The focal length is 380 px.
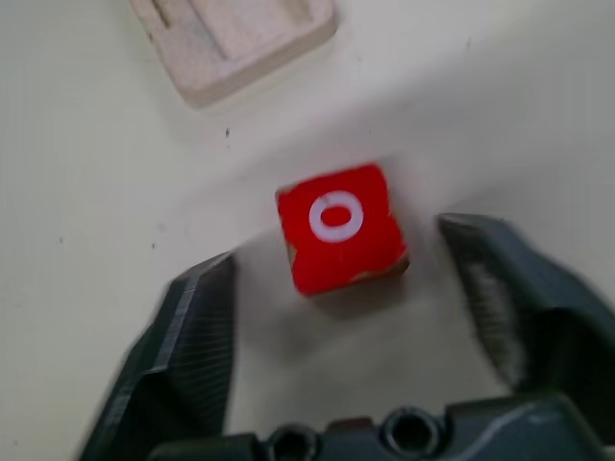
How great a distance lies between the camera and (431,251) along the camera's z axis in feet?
0.346

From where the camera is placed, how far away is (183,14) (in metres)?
0.119

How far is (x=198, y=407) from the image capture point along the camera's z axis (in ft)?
0.228

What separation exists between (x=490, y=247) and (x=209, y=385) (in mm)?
62

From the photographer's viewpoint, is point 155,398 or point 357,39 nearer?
point 155,398

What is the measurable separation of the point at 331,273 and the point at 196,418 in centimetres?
4.3

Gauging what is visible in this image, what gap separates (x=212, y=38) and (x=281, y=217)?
65 millimetres

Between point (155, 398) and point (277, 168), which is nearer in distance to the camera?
point (155, 398)

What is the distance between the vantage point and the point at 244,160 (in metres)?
0.119

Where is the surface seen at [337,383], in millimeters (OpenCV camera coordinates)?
(9, 40, 98)

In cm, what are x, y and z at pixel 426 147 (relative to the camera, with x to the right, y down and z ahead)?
(3.7, -2.5, 11.3)

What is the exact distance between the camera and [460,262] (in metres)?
0.087

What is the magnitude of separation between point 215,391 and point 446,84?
10.8 cm

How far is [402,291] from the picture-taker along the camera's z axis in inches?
4.07

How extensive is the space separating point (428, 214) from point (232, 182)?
59 mm

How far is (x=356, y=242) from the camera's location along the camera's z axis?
0.094 m

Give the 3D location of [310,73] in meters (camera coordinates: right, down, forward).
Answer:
(0.003, -0.051, 0.123)

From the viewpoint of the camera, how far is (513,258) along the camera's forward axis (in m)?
0.070

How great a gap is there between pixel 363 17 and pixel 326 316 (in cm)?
9.7

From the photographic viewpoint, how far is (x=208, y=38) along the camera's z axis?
11.8cm

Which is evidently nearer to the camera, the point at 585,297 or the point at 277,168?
the point at 585,297
